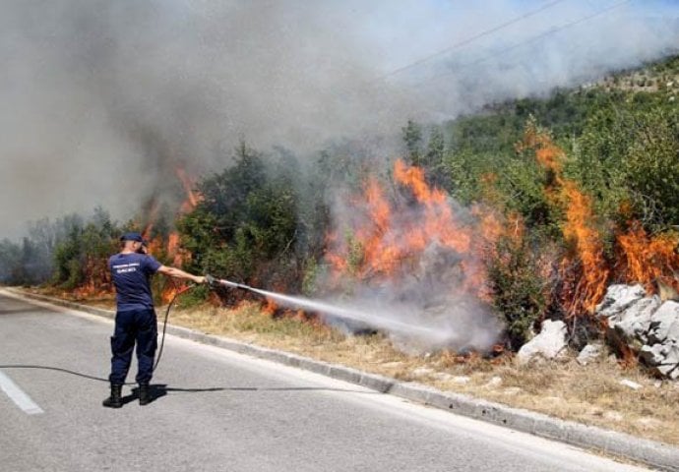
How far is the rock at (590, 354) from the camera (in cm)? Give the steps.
Opposite edges: (578, 363), (601, 343)
True size: about 29.2 cm
Apparent size = sqrt((601 - 578)^2 + (363 - 343)^2) = 30 px
Focal length: about 630 px
Depth = focal length * true size / apparent size = 630 * 29.2 / 30 = 613.2 cm
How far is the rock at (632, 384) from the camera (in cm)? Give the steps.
Opposite edges: (620, 380), (641, 388)
True size: about 18.5 cm
Apparent size = sqrt((641 - 620)^2 + (388 - 380)^2) = 22 px
Depth = focal length * true size / apparent size = 630 * 18.5 / 22 = 529.8 cm
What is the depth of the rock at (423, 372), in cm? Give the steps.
Opposite edges: (412, 371), (433, 371)
True size: about 21.0 cm
Apparent size = 433 - 412 = 21 px
Depth = focal length * true size / apparent size = 630 * 21.0 / 21 = 630.0 cm
